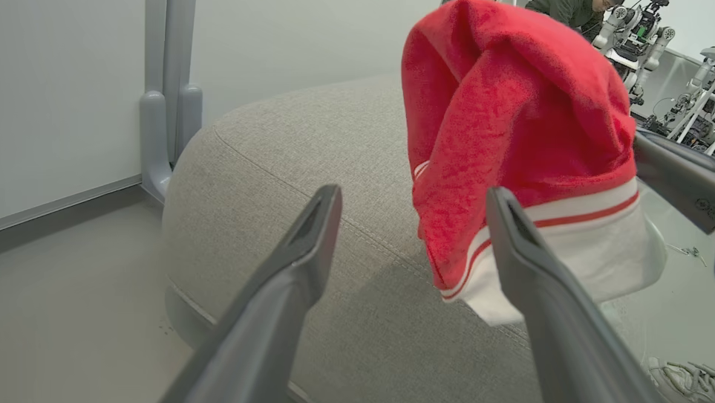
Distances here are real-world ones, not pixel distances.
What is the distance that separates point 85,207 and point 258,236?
1.662 ft

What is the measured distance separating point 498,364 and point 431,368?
56 millimetres

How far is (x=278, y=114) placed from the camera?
0.431m

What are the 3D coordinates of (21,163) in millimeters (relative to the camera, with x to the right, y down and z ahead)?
(-450, -51, 522)

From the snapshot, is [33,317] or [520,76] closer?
[520,76]

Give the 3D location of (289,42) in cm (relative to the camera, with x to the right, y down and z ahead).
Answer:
(-14.4, -34.7, 79.2)

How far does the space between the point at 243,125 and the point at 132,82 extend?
293 mm

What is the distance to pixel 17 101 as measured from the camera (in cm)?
47.8

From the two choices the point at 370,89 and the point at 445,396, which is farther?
the point at 370,89

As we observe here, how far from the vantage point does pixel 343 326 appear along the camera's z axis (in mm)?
341

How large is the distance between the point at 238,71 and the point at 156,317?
458mm

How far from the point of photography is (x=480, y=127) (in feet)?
0.390

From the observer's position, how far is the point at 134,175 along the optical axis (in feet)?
2.219

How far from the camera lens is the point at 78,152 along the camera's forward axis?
0.576 m

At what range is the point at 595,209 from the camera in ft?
0.440

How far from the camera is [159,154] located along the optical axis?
67.4 cm

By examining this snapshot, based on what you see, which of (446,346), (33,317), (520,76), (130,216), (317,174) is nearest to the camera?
(520,76)

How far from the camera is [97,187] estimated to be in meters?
0.633

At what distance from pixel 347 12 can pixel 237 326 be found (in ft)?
3.116

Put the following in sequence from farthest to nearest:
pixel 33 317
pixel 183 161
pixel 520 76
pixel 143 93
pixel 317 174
pixel 143 93
pixel 33 317
pixel 183 161
pixel 317 174
pixel 520 76

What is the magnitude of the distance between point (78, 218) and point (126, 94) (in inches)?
9.66

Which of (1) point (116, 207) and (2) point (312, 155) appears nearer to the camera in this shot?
(2) point (312, 155)

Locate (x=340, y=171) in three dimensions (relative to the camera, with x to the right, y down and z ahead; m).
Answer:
(-0.015, -0.031, 0.372)
